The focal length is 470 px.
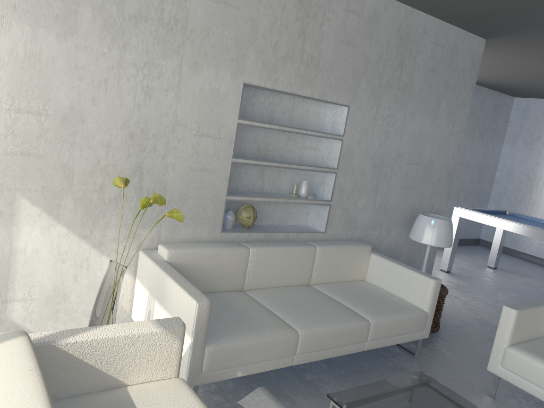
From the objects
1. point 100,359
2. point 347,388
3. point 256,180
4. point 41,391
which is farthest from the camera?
point 256,180

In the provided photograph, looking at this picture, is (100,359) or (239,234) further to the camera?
(239,234)

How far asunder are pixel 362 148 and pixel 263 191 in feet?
2.83

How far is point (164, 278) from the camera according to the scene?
8.17ft

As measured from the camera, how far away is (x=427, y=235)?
12.3ft

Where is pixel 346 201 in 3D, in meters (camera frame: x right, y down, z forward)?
(0.59, -0.02, 3.73)

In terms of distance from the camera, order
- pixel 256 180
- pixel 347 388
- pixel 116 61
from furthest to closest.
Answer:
pixel 256 180, pixel 347 388, pixel 116 61

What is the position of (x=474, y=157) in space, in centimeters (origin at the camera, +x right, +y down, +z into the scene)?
(318, -73, 739)

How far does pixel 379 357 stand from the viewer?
326 cm

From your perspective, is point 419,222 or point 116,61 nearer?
point 116,61

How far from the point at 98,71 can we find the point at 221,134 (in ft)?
2.68

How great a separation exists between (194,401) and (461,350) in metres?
2.55

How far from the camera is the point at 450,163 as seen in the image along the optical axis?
4.38 metres

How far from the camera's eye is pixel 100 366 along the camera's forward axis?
69.3 inches

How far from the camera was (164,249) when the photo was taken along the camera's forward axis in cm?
272

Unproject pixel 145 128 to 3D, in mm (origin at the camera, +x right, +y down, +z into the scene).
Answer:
(-724, -429, 2691)

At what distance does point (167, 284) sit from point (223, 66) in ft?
4.43

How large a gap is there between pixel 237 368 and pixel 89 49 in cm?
181

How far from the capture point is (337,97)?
343 cm

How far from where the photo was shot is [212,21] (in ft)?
9.08

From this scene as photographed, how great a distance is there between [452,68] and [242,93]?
212cm

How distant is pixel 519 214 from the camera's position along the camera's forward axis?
6.14 m

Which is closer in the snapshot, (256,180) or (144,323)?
(144,323)
